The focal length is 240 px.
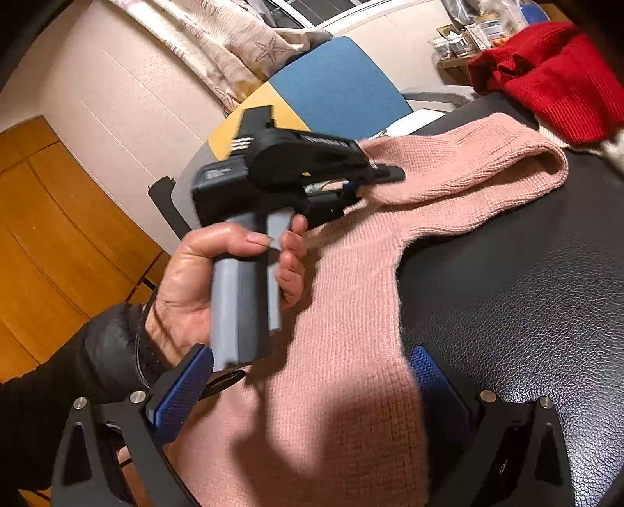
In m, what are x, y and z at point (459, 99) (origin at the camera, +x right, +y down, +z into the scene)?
(0.344, -0.403, 0.365)

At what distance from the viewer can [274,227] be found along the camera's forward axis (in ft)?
0.506

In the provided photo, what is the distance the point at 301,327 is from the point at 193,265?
0.086m

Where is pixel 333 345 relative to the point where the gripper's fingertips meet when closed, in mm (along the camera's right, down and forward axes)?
(12, 8, 12)

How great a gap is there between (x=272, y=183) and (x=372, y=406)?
0.460 ft

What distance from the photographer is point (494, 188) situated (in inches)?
5.16

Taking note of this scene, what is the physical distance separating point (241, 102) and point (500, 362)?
1.224m

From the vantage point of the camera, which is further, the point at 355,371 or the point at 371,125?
the point at 371,125

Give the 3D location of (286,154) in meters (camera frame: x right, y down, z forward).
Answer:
(-0.015, -0.071, 0.131)

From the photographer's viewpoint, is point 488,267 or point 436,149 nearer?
point 488,267

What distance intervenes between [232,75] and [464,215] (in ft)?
3.619

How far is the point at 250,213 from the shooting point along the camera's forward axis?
0.152 m

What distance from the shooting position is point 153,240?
1419mm

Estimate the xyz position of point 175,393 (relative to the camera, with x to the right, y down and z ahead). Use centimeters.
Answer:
(-4.9, 4.4, 6.9)

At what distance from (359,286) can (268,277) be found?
60 mm

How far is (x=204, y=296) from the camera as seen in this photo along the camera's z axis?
0.138 meters

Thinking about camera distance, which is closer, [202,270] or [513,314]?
[513,314]

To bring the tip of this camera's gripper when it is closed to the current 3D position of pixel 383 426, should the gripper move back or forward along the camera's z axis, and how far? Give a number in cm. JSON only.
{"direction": "back", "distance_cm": 4.0}

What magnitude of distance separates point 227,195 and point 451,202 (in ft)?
0.527

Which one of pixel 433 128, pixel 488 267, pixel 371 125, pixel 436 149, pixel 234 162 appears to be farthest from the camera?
pixel 371 125

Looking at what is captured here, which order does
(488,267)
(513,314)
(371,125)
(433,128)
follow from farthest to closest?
(371,125), (433,128), (488,267), (513,314)

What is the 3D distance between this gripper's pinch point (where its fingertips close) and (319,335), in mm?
25

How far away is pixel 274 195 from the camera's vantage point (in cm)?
15.1

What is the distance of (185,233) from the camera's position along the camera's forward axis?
1170 millimetres

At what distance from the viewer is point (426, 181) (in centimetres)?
16.9

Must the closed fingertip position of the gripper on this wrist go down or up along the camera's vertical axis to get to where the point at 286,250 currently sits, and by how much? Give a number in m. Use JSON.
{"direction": "up", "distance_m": 0.050}

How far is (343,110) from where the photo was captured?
72.2 cm
